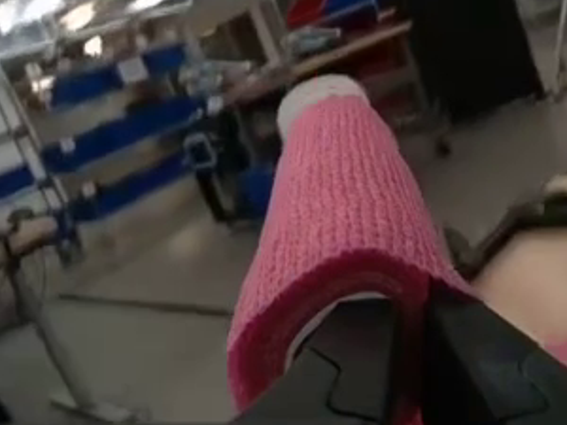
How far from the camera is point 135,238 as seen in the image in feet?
17.540

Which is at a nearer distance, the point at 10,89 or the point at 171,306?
the point at 171,306

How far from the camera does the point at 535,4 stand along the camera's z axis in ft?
15.698

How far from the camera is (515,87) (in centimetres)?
482.4

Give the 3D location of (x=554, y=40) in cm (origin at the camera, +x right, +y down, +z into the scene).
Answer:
(223.5, -141.6, 477.6)

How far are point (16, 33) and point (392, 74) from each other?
3.395 meters

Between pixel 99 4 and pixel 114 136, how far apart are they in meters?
1.337

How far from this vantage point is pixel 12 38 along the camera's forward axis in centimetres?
551.7

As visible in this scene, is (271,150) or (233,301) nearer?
(233,301)

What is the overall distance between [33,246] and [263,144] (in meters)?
1.952

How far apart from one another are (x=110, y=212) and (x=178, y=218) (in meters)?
0.580

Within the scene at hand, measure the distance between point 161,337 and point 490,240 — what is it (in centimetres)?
270.7

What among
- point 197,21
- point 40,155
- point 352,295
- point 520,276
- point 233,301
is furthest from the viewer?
point 197,21

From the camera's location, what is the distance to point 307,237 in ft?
0.331

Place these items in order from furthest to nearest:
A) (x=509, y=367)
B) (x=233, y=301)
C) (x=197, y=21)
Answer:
(x=197, y=21) → (x=233, y=301) → (x=509, y=367)

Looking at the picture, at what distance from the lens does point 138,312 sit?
3785 mm

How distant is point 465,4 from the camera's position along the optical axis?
15.313 ft

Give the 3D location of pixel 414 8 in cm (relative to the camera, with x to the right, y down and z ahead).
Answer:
(103.0, -159.4, 464.6)

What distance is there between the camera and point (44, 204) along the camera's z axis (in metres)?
5.260

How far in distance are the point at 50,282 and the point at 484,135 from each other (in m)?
3.629

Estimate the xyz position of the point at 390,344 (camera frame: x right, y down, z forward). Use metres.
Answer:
(0.013, 0.016, 0.075)

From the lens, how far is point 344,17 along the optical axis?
520.2 centimetres
